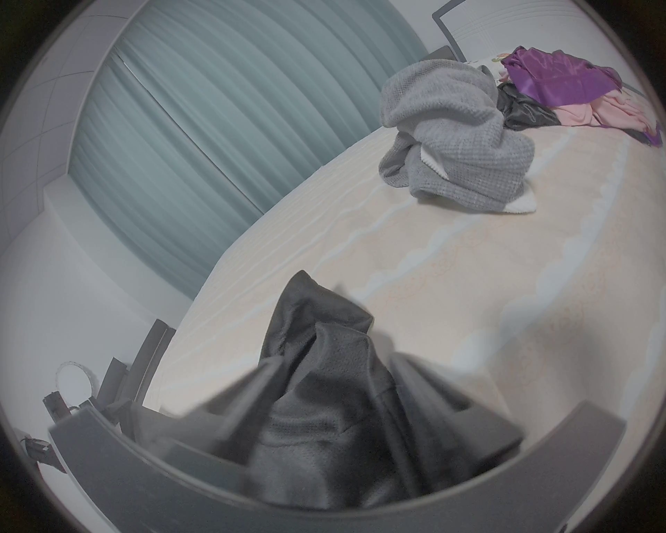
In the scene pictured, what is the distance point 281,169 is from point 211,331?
3.869ft

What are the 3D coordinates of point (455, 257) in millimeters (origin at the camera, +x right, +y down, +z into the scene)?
(81, -6, 104)

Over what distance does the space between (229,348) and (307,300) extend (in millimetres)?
198

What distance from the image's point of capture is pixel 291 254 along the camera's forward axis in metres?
0.29

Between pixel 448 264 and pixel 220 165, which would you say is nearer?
pixel 448 264

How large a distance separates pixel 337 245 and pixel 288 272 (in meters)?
0.08

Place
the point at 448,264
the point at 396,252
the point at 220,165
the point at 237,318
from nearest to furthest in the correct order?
the point at 448,264
the point at 396,252
the point at 237,318
the point at 220,165

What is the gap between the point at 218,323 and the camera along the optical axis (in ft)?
1.00

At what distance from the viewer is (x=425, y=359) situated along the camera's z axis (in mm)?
79

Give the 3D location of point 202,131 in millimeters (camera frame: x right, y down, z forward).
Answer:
(-916, -954, 904)

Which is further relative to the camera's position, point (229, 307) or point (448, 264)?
point (229, 307)

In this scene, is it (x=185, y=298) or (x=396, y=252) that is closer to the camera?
(x=396, y=252)

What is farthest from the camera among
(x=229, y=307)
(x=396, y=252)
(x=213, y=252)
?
(x=213, y=252)

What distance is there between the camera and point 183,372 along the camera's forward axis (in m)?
0.28

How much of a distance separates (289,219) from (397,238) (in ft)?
1.25

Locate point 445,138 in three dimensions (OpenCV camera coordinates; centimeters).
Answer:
(8.3, -9.5, 10.1)

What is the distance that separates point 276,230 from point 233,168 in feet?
3.44

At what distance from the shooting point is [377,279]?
0.452 feet

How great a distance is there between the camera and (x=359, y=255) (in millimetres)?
172

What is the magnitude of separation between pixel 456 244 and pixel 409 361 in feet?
0.29

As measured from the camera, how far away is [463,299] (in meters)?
0.09

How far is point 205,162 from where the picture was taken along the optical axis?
104.4 centimetres

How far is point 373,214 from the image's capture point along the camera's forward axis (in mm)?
207
